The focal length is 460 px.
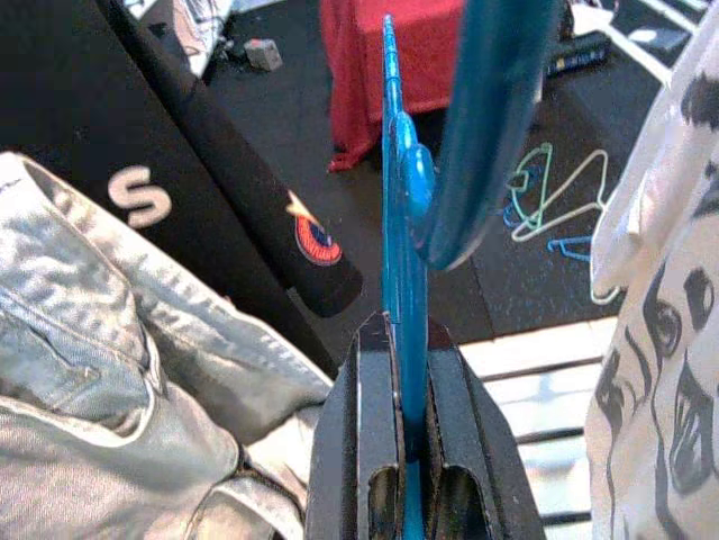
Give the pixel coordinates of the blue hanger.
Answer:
[401,204]

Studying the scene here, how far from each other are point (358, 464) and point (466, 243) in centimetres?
3.5

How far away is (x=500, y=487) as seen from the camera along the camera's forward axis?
6.6cm

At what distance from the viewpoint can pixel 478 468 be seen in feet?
0.218

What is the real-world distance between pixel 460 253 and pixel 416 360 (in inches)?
0.78

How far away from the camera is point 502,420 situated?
0.076 metres

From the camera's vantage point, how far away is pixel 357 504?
0.205 feet

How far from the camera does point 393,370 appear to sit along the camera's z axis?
7.9 cm

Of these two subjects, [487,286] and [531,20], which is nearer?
[531,20]

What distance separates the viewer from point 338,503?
0.207 ft

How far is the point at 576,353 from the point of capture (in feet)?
2.886

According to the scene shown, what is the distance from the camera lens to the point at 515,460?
2.78 inches

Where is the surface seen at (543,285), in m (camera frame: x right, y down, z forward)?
(0.385, 0.052, 0.962)

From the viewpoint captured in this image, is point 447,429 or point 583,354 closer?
point 447,429

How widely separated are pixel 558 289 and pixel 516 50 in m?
0.982

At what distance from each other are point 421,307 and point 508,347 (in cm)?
89.9

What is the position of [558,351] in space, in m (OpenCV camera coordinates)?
(0.386, 0.177, 0.887)

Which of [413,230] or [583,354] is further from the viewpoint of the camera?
[583,354]
